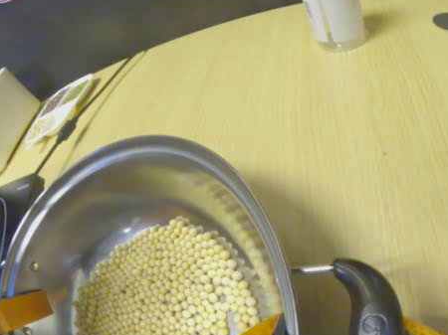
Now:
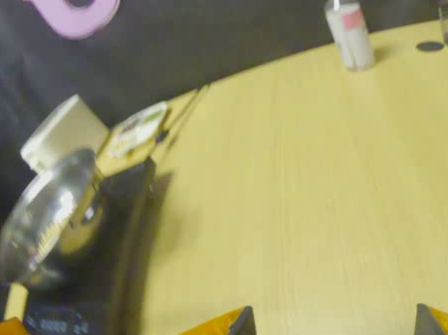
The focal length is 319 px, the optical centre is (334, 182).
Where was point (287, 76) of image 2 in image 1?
[233, 47]
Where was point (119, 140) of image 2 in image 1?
[39, 123]
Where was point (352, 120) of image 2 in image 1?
[300, 151]
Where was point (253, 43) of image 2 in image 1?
out of view
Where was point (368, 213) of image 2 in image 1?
out of view
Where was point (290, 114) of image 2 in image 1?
[213, 119]
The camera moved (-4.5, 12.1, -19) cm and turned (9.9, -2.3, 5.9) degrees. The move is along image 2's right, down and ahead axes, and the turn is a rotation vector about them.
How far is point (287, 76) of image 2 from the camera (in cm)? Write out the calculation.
Match in image 1: (233, 47)
Lens distortion: too large to triangulate
Estimated depth ≈ 62.4 cm
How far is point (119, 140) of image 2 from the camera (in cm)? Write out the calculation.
Match in image 1: (39, 123)
Lens distortion: too large to triangulate
Estimated depth ≈ 63.1 cm
